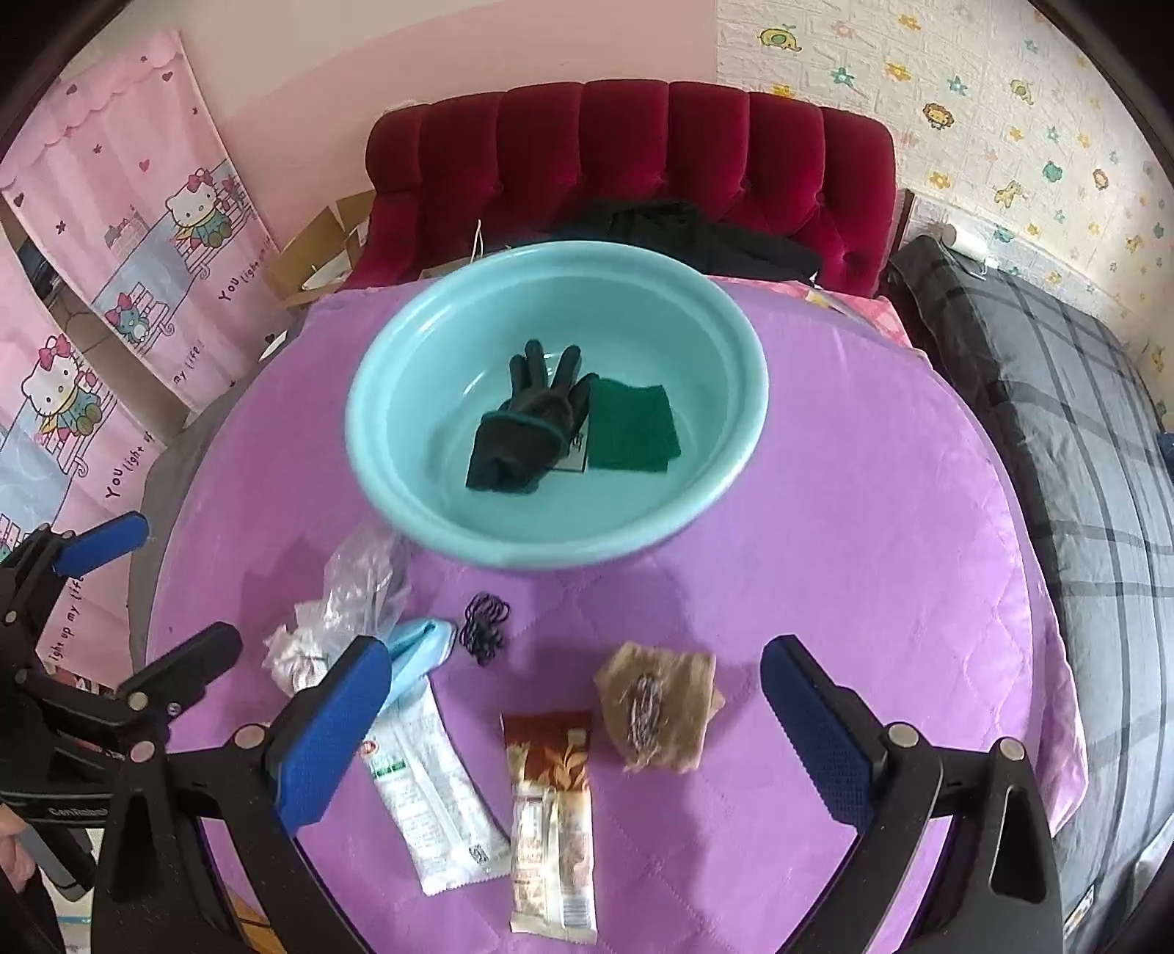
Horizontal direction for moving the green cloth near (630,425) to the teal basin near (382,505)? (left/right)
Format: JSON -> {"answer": "left"}
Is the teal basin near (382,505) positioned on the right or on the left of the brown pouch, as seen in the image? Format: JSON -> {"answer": "left"}
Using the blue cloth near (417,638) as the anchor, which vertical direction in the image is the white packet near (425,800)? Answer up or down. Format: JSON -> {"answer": "down"}
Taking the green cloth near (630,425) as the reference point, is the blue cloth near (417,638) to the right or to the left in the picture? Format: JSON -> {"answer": "left"}
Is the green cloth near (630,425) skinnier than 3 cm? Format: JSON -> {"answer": false}
